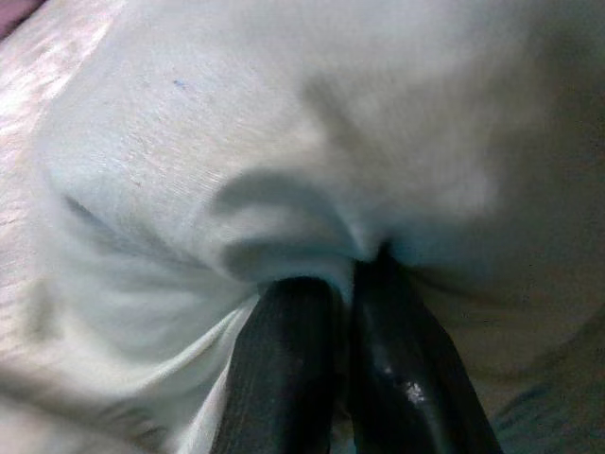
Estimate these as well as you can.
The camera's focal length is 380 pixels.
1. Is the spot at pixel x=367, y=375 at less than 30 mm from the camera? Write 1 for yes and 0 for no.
0
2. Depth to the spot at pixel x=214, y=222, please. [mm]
The camera is 78 mm from the spot at pixel x=214, y=222.
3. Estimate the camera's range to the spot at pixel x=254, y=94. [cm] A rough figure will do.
The spot at pixel x=254, y=94 sits about 7 cm away.
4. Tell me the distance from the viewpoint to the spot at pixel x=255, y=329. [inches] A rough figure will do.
I'd estimate 3 in.
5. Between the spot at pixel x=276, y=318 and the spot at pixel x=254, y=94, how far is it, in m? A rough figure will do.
roughly 0.04 m
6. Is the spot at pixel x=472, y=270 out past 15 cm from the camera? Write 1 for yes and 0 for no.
0
